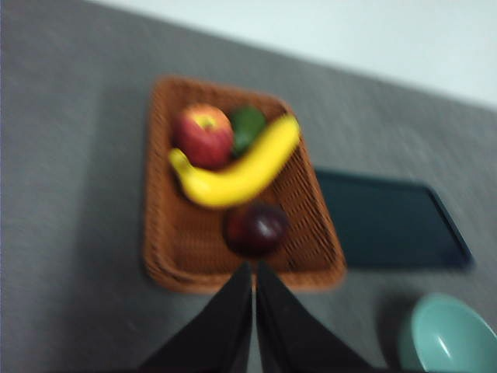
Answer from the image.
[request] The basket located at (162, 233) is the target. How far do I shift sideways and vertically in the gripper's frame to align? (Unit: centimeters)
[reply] left: 8.2cm; down: 7.7cm
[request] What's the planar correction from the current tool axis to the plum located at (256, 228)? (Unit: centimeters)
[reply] right: 0.1cm; down: 8.5cm
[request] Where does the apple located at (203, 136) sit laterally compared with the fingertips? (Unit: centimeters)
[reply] left: 5.7cm
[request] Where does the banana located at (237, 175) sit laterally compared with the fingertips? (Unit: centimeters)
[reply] left: 2.0cm
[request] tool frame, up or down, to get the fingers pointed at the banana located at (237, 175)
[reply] down
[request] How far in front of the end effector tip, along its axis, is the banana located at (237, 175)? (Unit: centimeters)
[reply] 26.9cm
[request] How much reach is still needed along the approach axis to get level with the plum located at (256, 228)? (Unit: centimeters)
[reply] 19.8cm
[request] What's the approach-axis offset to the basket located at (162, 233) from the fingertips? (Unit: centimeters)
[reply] 17.2cm
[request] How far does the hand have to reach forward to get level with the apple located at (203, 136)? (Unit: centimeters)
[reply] 27.5cm
